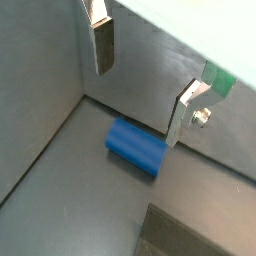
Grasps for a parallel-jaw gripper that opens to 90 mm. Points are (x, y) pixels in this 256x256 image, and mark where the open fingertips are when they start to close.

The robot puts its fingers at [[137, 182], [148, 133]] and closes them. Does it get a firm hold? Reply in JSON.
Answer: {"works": true}

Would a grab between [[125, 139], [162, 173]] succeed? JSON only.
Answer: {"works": false, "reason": "finger_hits_object"}

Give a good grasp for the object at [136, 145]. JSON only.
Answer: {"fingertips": [[115, 171], [137, 125]]}

